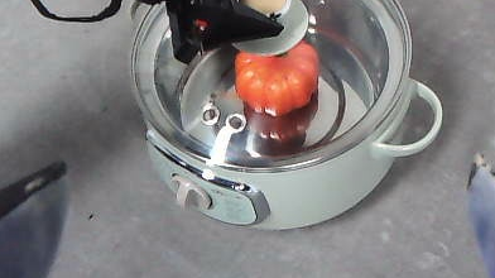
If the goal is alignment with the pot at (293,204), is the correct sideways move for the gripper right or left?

right

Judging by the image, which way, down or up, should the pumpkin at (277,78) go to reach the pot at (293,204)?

down

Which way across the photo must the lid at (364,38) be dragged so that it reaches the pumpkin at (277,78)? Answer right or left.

left

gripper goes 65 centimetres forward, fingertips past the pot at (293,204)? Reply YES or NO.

YES

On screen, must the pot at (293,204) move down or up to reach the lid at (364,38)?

up

